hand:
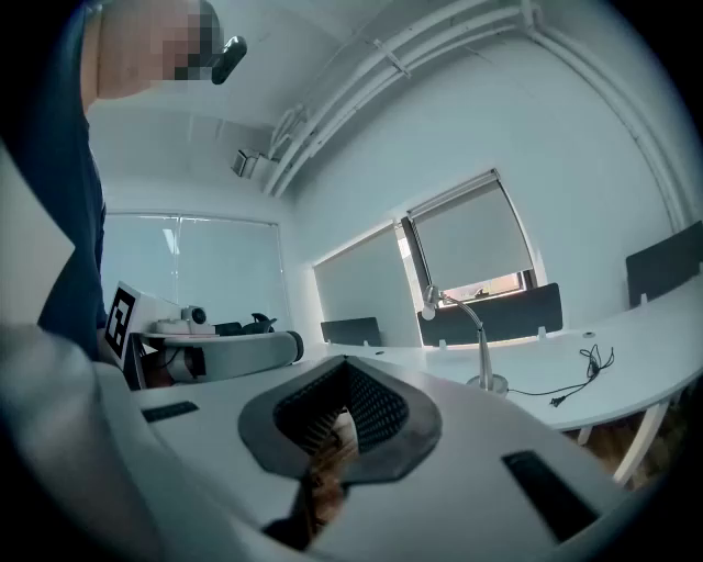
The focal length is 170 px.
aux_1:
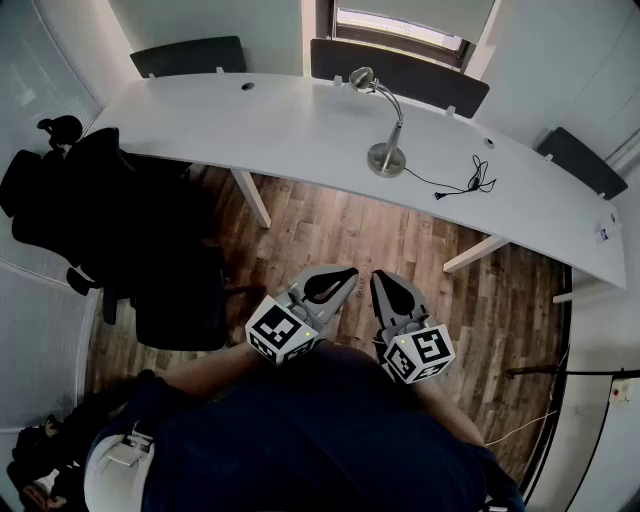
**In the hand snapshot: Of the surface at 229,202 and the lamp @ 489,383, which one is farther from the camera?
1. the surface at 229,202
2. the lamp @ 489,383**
1

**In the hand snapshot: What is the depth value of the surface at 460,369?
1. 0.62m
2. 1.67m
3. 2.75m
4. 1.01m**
1

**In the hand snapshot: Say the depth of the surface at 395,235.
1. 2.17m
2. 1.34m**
2

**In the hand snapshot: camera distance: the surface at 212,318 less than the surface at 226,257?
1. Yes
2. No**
1

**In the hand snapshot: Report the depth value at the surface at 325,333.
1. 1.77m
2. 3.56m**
1

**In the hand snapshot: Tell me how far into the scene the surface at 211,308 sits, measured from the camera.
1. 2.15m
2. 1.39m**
2

